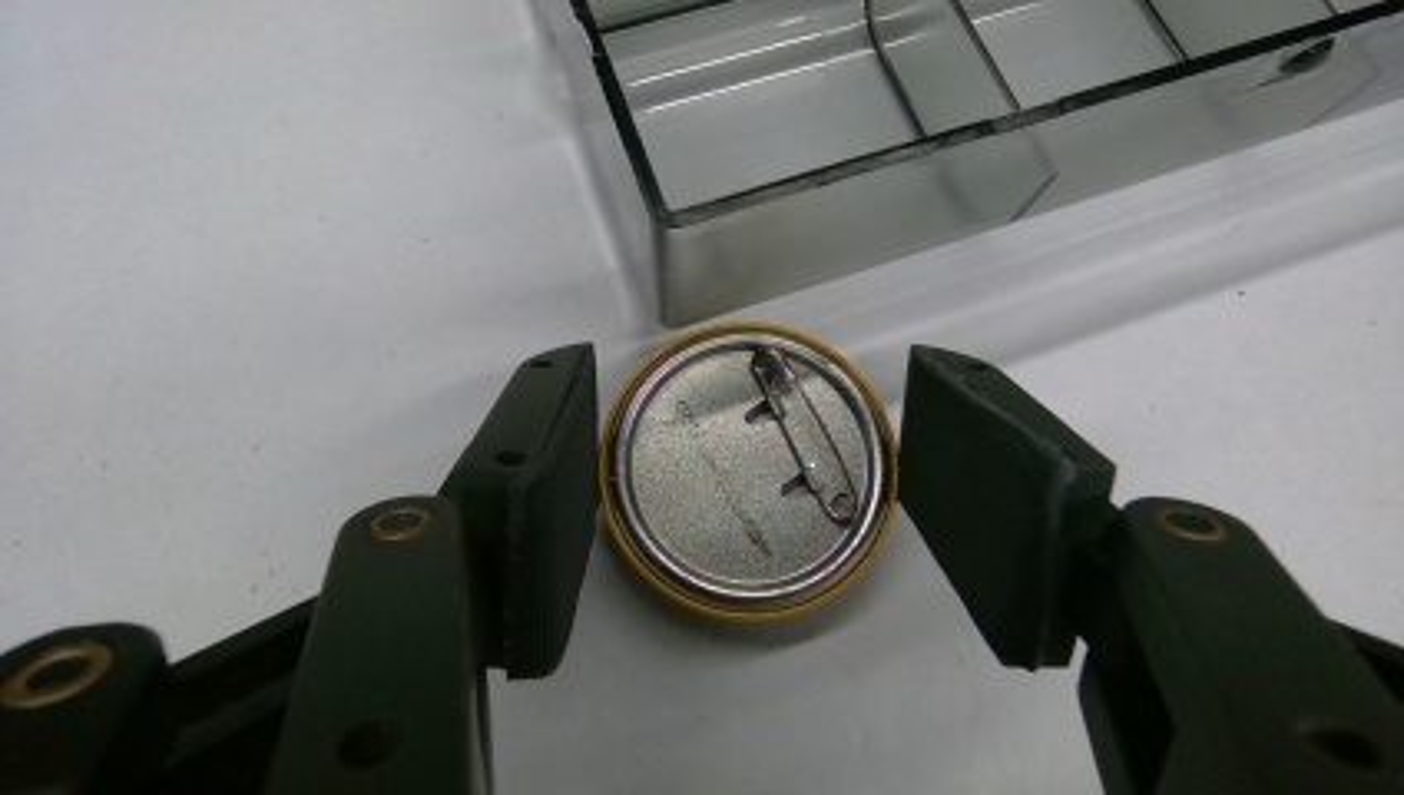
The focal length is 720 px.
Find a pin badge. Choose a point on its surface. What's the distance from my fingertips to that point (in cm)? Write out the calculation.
Where the fingertips would meet: pixel (766, 410), depth ≈ 11.2 cm
Pin badge: pixel (746, 478), depth ≈ 9.8 cm
Ahead = object depth - fingertip depth = 9.8 - 11.2 = -1.4 cm
Right of the fingertips ≈ -0.4 cm
Down from the fingertips ≈ 0.9 cm
Straight-line distance = sqrt(ahead^2 + right^2 + down^2) = sqrt((-1.4)^2 + (-0.4)^2 + 0.9^2) = 1.7 cm
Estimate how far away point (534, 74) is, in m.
0.141
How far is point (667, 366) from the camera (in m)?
0.101
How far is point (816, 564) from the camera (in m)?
0.095
